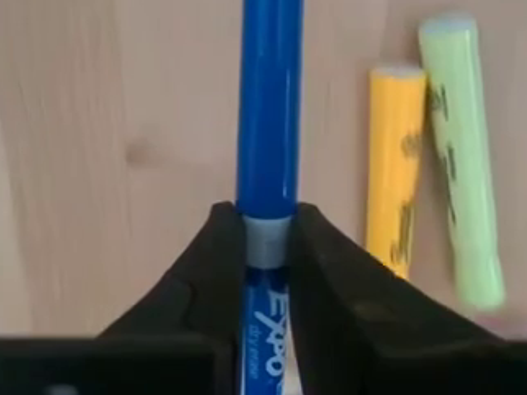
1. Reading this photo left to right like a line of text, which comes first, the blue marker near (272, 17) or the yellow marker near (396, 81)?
The blue marker.
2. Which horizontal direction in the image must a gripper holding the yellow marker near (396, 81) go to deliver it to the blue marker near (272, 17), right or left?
Left.
